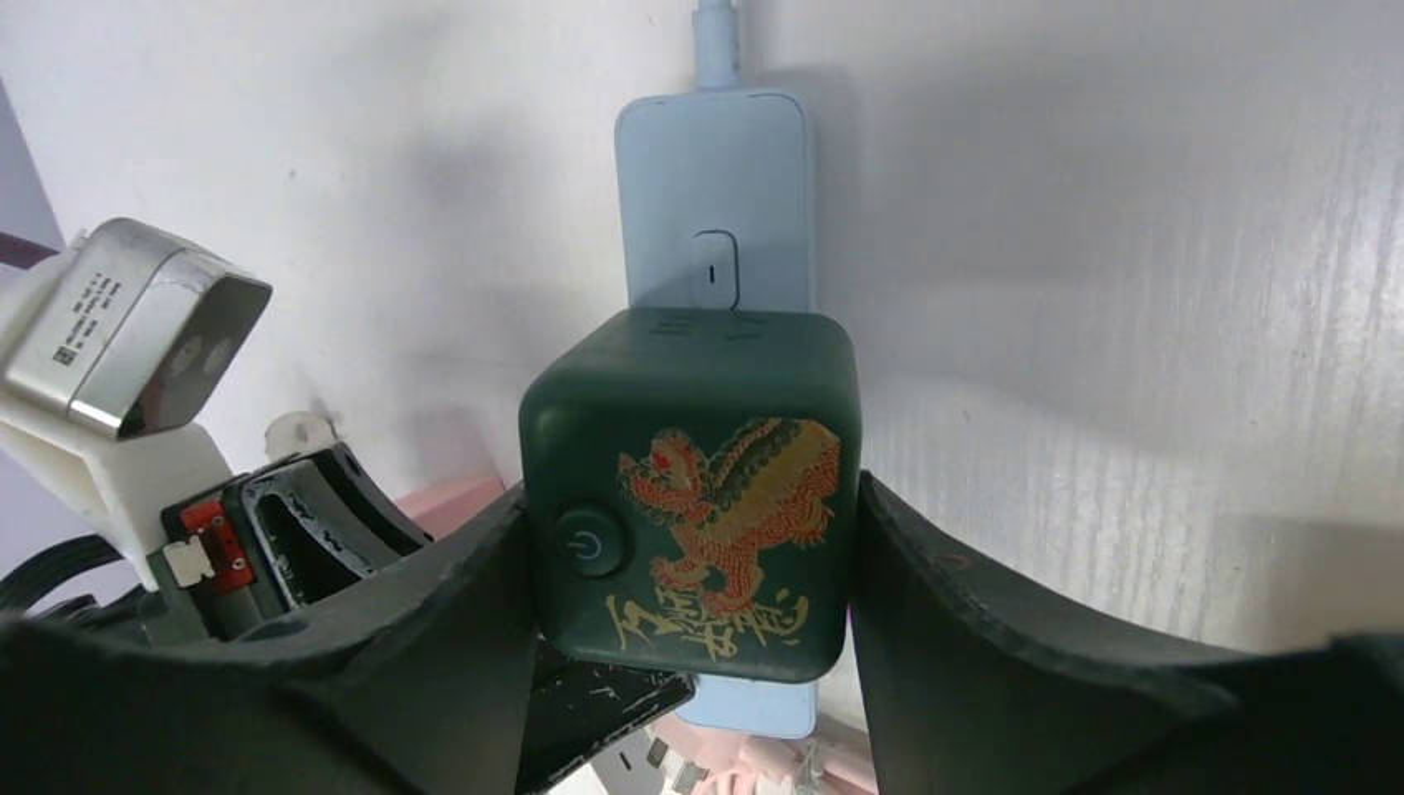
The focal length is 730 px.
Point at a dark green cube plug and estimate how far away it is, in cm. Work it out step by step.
Location: (689, 421)
Edge pixels: (527, 487), (855, 500)
Size in the image = √((855 - 527)² + (500 - 487)²) = 328 px
Real size ≈ 5.1 cm
Depth = focal length · real size / size in the image = 730 · 5.1 / 328 = 11.4 cm
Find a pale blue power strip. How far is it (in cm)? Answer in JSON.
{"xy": [714, 144], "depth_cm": 15.6}
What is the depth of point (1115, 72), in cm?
13.9
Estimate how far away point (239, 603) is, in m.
0.15
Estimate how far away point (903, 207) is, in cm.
16.9
